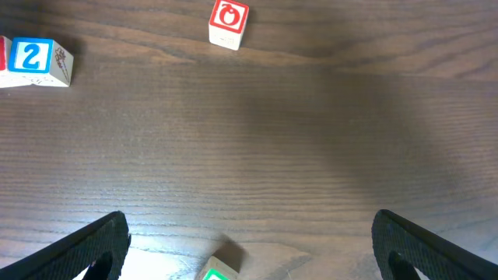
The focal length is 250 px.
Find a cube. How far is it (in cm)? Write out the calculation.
Position in the image: (229, 15)
Opposite edges: (211, 18), (244, 28)
Apparent size = √((244 − 211)² + (28 − 18)²) = 34 px
Actual size ≈ 3.0 cm
Distance from the camera = focal length × actual size / apparent size = 250 × 3.0 / 34 = 22.1 cm
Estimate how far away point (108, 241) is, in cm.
8.5
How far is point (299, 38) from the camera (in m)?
0.259
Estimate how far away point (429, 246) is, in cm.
6.6
